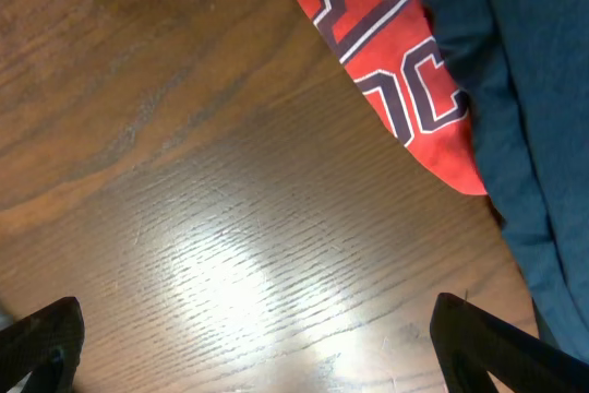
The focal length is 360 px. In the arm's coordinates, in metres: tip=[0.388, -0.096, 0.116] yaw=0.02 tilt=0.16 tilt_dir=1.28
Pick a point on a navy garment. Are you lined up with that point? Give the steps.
Navy garment: at (523, 48)
Where the gripper would land: (245, 195)
Offset right in the picture ≈ 0.123 m
Offset up in the picture ≈ 0.080 m
Picture right, in the arm's axes = (cos(yaw), sin(yaw)) = (cos(0.02), sin(0.02)) = (1.000, 0.020)
Picture up, in the arm's axes = (-sin(yaw), cos(yaw)) = (-0.020, 1.000)
Move = offset right * picture right + offset up * picture up = 0.123 * (1.000, 0.020) + 0.080 * (-0.020, 1.000) = (0.121, 0.082) m
New position = tip + move = (0.388, -0.096) + (0.121, 0.082) = (0.509, -0.014) m
Distance to move = sqrt(0.121^2 + 0.082^2) = 0.146 m
Lined up (within 0.02 m)? 0.146 >= 0.02, so no
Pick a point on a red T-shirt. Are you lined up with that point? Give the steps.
Red T-shirt: at (374, 31)
Where the gripper would land: (245, 195)
Offset right in the picture ≈ 0.065 m
Offset up in the picture ≈ 0.091 m
Picture right, in the arm's axes = (cos(yaw), sin(yaw)) = (cos(0.02), sin(0.02)) = (1.000, 0.020)
Picture up, in the arm's axes = (-sin(yaw), cos(yaw)) = (-0.020, 1.000)
Move = offset right * picture right + offset up * picture up = 0.065 * (1.000, 0.020) + 0.091 * (-0.020, 1.000) = (0.063, 0.092) m
New position = tip + move = (0.388, -0.096) + (0.063, 0.092) = (0.451, -0.004) m
Distance to move = sqrt(0.063^2 + 0.092^2) = 0.112 m
Lined up (within 0.02 m)? 0.112 >= 0.02, so no
